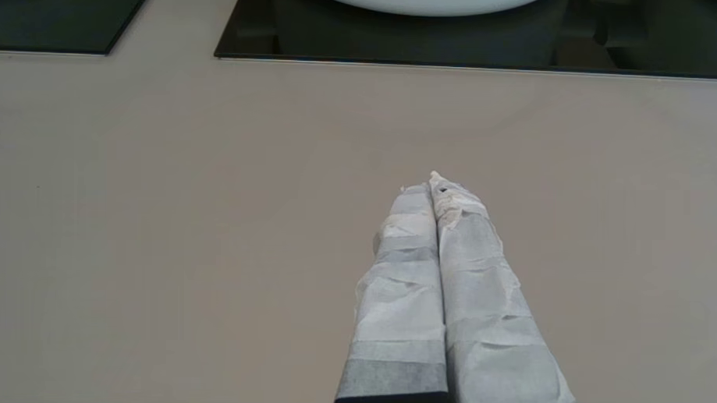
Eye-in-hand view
1. In terms of distance to the camera, which is greater: the surface at x=139, y=199 or the surface at x=141, y=376?
Options: the surface at x=139, y=199 | the surface at x=141, y=376
the surface at x=139, y=199
2. In terms of distance to the camera, which is greater: the surface at x=83, y=383 or the surface at x=41, y=222?
Options: the surface at x=41, y=222 | the surface at x=83, y=383
the surface at x=41, y=222
3. In terms of distance to the camera, which is greater: the surface at x=310, y=203 or the surface at x=317, y=372?
Options: the surface at x=317, y=372 | the surface at x=310, y=203
the surface at x=310, y=203
4. Depth to the surface at x=576, y=172, please.
Options: 30.5 cm | 136.8 cm | 64.6 cm | 289.6 cm
30.5 cm
5. Next, the distance between the surface at x=139, y=199 and the surface at x=141, y=376.
Options: 98.5 cm | 47.8 cm | 11.3 cm | 23.2 cm
11.3 cm
6. I want to know how far the surface at x=310, y=203 is from the surface at x=83, y=383.
Options: 14.3 cm | 7.0 cm | 3.4 cm
14.3 cm
